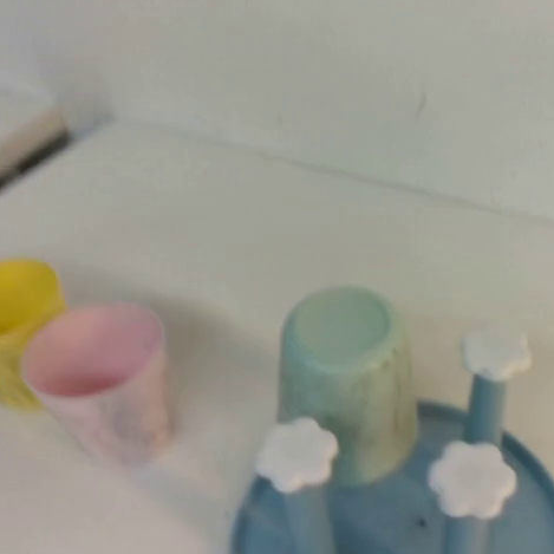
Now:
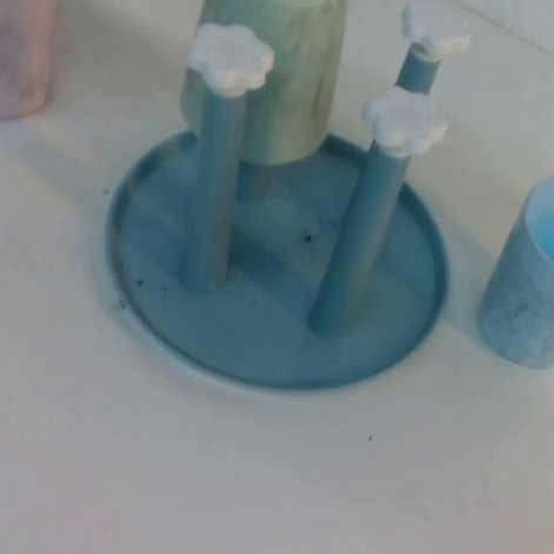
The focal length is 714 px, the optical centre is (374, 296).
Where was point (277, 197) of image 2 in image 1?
[384, 483]
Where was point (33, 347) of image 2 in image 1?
out of view
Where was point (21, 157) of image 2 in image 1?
[153, 499]
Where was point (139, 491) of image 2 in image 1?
out of view
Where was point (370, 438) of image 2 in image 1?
out of view
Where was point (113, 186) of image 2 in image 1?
[234, 509]
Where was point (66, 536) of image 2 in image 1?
out of view
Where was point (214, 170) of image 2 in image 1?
[306, 538]
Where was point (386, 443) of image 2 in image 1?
out of view
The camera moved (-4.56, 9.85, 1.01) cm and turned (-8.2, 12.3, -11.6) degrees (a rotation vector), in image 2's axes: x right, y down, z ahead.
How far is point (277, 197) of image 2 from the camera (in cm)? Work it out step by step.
Match in image 1: (384, 483)
Lens distortion: small
Without the rotation = (384, 483) rotated by (8.2, -12.3, 11.6) degrees = (203, 363)
Shift in y = 363 - 197 = 166 px
Pixels from centre = 363 - 296 = 67 px
Depth = (focal length * move down - pixels from centre * move ahead) / shift = (714 * 9.85 - 67 * 1.01) / 166 = (7032.9 - 67.67) / 166 = 6965.23 / 166 = 42.0 cm
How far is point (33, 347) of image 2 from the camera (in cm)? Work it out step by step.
Match in image 1: out of view, so can't triangulate
Depth by eye ~ 33.0 cm
